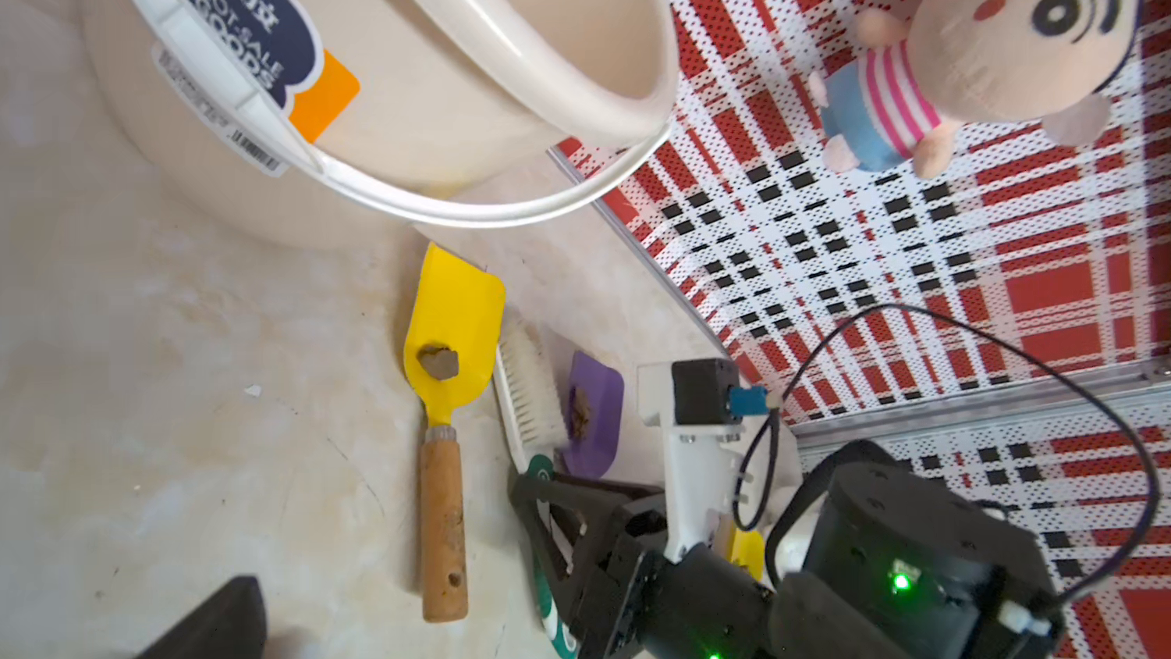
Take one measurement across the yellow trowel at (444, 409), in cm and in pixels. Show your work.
Physical span: about 18.0 cm
Edges: (422, 593), (462, 260)
Span in pixels = sqrt((462 - 422)^2 + (593 - 260)^2) = 335 px
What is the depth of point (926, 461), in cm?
77.8
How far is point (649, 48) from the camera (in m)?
0.23
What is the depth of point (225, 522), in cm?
21.4
